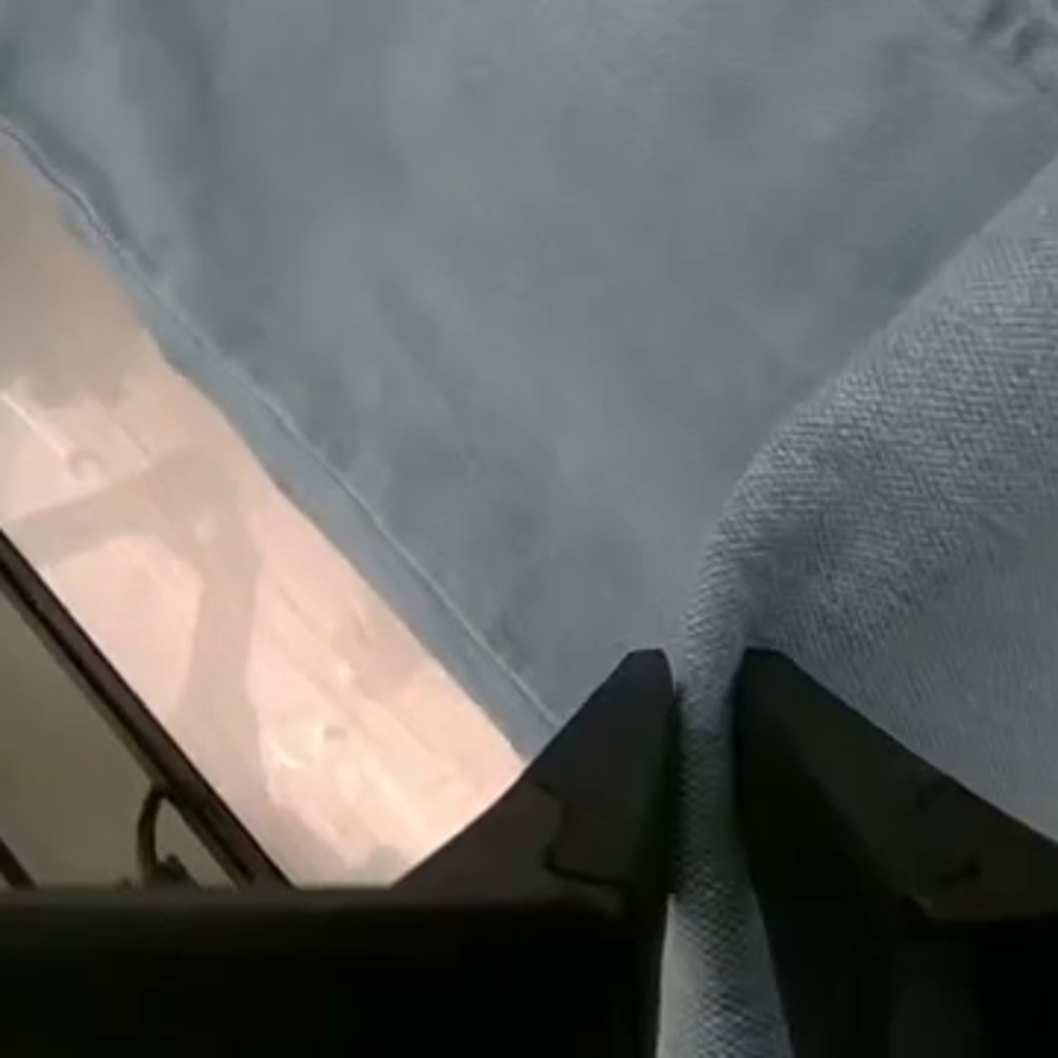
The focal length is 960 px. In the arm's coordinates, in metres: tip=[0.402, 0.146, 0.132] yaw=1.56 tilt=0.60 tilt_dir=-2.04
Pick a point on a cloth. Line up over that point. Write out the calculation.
Cloth: pixel (374, 163)
Spot straight below the gripper: (935, 570)
Error right in the image: about -0.153 m
Error up in the image: about 0.104 m
Image right, in the arm's axes = (cos(yaw), sin(yaw)) = (cos(1.56), sin(1.56)) = (0.011, 1.000)
Image up, in the arm's axes = (-sin(yaw), cos(yaw)) = (-1.000, 0.011)
Move = error right * image right + error up * image up = -0.153 * (0.011, 1.000) + 0.104 * (-1.000, 0.011) = (-0.106, -0.152) m
New position = tip + move = (0.402, 0.146) + (-0.106, -0.152) = (0.296, -0.006) m
Distance to move = sqrt((-0.106)^2 + (-0.152)^2) = 0.185 m
Lined up before the move (within 0.02 m)? 0.185 >= 0.02, so no
